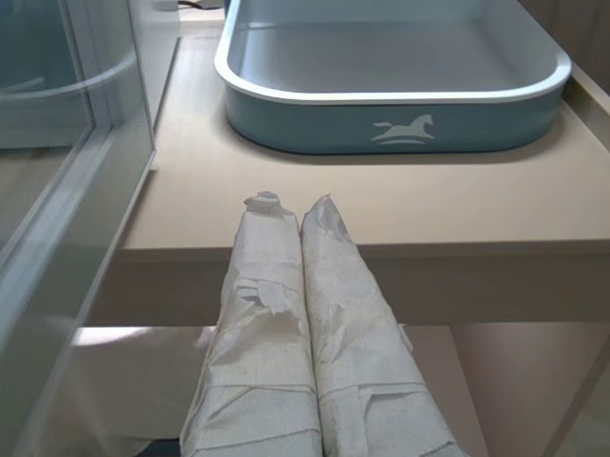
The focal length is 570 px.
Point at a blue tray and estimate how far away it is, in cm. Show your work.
Location: (395, 116)
Edges: (217, 72), (570, 61)
Size in pixels = √((570 - 217)² + (72 - 61)²) = 353 px
Actual size ≈ 33.5 cm
Distance = focal length × actual size / size in pixels = 570 × 33.5 / 353 = 54.1 cm
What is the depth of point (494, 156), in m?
0.526
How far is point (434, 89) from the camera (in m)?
0.626
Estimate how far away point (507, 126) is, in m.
0.517
